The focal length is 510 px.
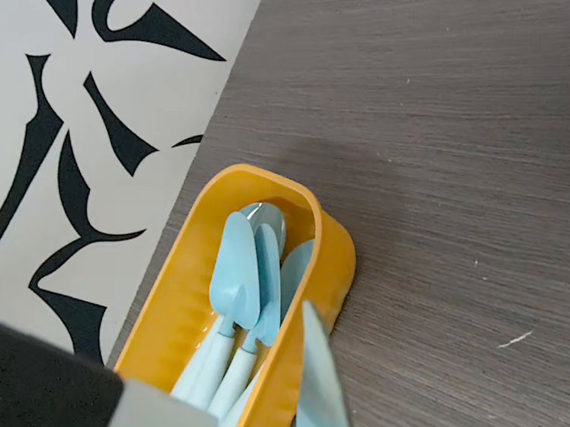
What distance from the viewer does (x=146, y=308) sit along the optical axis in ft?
1.54

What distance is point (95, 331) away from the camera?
2.189ft

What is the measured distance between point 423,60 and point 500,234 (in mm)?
181

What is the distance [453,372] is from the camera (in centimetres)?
32.7

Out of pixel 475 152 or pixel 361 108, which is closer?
pixel 475 152

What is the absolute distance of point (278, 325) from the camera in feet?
1.35

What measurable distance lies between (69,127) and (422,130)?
0.39 metres

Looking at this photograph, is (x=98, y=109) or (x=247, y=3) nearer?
(x=98, y=109)

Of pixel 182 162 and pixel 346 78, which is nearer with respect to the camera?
pixel 346 78

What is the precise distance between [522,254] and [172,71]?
19.29 inches

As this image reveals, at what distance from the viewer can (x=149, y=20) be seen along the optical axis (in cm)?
64.1

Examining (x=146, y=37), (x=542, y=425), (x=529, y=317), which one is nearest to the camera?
(x=542, y=425)

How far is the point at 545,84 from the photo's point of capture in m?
0.35

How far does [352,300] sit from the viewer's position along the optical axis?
404mm

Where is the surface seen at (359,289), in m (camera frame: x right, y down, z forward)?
(0.061, 0.056, 0.404)

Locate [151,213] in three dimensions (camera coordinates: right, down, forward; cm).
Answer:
(-15.8, 0.0, 68.1)

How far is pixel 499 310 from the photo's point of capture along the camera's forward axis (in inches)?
12.53

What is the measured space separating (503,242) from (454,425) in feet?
0.38

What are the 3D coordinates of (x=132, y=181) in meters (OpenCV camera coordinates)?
(-0.175, -0.036, 0.660)

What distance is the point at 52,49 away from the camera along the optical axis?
1.930 ft

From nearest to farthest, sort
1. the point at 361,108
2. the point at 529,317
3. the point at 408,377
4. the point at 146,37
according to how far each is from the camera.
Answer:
the point at 529,317, the point at 408,377, the point at 361,108, the point at 146,37

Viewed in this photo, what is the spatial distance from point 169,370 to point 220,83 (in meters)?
0.37

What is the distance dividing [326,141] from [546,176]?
221mm
